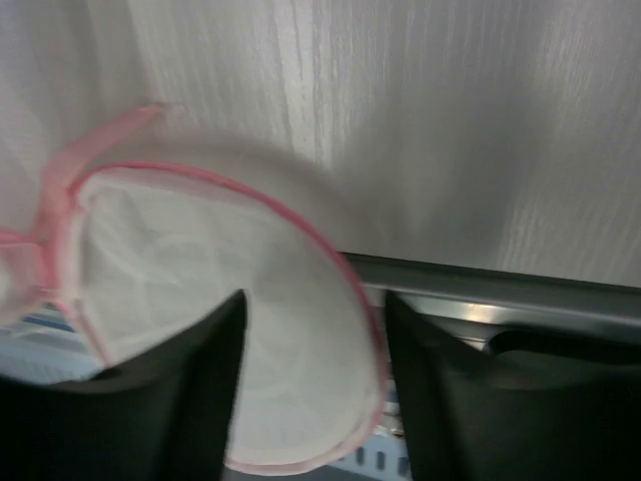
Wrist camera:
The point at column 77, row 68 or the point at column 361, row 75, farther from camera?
The point at column 77, row 68.
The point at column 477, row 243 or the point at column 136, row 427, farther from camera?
The point at column 477, row 243.
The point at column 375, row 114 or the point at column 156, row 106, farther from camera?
The point at column 156, row 106.
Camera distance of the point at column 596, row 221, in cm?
About 11.4 cm.
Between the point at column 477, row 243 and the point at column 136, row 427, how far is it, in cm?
About 11.0 cm.
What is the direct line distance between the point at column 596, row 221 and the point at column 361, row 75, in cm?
About 8.1 cm.
